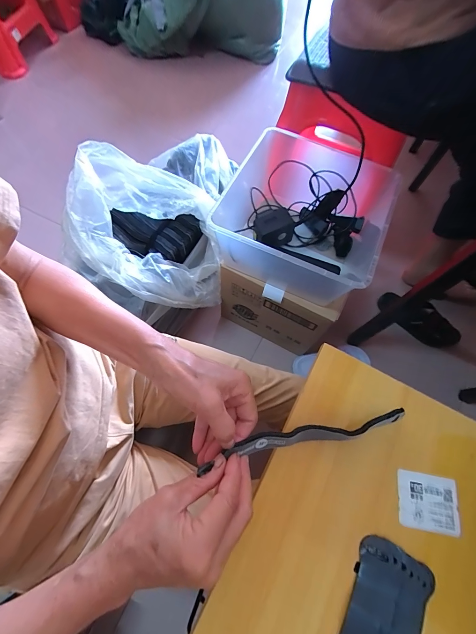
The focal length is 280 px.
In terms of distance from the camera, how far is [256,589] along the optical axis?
24.6cm

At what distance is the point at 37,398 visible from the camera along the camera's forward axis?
27.3 cm

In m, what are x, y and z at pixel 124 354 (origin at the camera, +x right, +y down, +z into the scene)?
(-0.111, 0.037, 0.273)

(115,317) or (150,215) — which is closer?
(115,317)

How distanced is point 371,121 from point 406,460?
0.66m

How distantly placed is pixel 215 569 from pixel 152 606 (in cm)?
63.9

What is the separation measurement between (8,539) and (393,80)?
85.3 cm

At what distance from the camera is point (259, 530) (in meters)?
0.27

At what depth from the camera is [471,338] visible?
0.92 metres

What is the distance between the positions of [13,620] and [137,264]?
1.588 feet

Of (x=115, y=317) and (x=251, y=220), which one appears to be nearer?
(x=115, y=317)

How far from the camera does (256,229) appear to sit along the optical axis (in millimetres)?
595

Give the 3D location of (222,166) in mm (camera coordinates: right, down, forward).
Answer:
(-41, -407, 758)

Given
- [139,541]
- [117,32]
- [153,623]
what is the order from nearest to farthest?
[139,541], [153,623], [117,32]

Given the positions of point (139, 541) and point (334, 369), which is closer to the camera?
point (139, 541)

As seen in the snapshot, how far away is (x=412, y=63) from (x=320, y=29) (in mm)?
382

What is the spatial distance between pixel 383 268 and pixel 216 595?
104.3 centimetres

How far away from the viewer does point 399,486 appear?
0.28 m

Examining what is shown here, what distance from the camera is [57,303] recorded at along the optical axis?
282 millimetres

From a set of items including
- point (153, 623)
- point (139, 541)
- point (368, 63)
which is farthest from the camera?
point (153, 623)

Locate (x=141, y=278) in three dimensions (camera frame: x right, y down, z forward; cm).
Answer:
(-19.0, -7.6, 55.3)

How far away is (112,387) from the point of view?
1.225 feet

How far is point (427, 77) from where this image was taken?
484 millimetres
